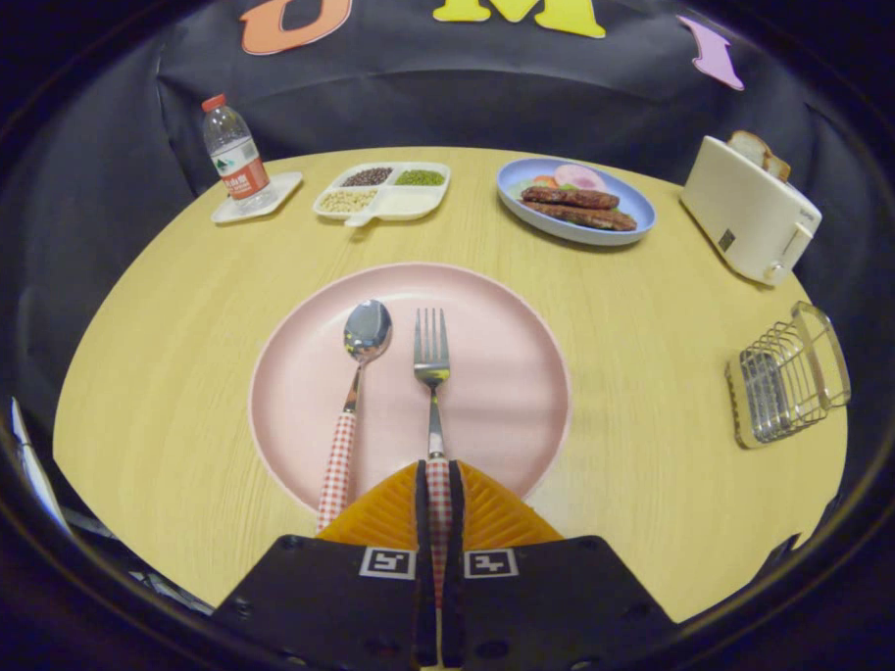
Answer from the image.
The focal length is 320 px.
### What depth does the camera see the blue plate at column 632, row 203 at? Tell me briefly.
34.2 centimetres from the camera.

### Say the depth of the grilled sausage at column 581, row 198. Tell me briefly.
29.5 centimetres from the camera.

